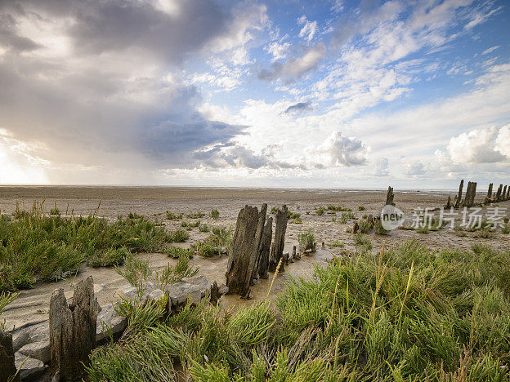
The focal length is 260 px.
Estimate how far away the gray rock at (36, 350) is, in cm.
237.7
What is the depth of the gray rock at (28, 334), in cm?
256.8
